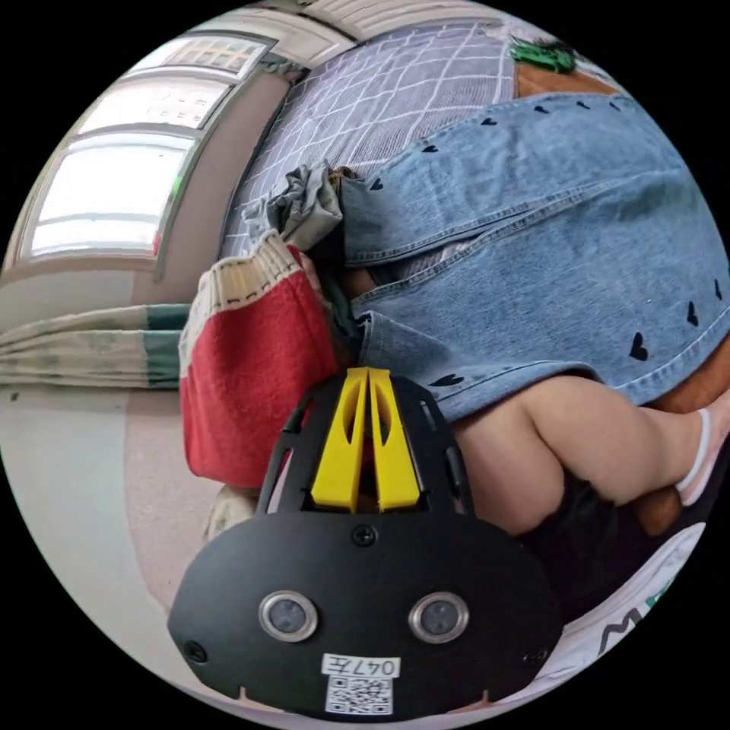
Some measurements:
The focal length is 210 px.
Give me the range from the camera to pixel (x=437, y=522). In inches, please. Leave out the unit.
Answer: 2.0
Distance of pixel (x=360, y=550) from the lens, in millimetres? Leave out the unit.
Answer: 44
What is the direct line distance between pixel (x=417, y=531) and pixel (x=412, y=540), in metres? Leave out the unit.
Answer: 0.003
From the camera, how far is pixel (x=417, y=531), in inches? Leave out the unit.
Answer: 1.9
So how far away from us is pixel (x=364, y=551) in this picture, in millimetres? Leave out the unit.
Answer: 44
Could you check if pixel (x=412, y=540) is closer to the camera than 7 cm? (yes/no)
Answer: Yes.
